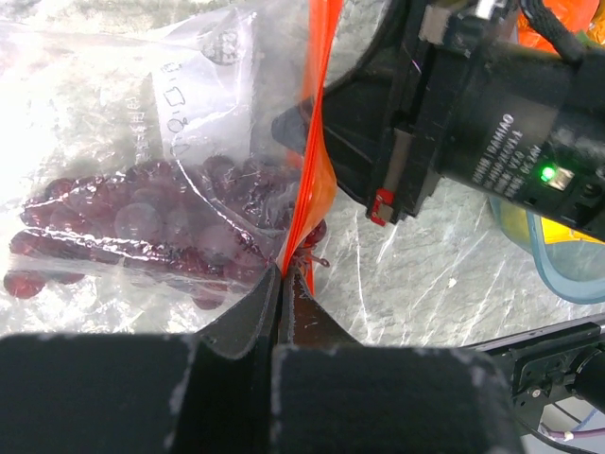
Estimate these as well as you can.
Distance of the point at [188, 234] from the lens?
Around 24.0 centimetres.

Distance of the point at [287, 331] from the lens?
Around 8.4 centimetres.

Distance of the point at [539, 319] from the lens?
Around 38.0 centimetres.

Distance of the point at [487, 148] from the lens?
Around 13.3 centimetres.

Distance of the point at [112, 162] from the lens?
Around 22.0 centimetres.

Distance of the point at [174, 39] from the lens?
Around 21.1 centimetres.

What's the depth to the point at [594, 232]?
Maybe 13.0 centimetres.

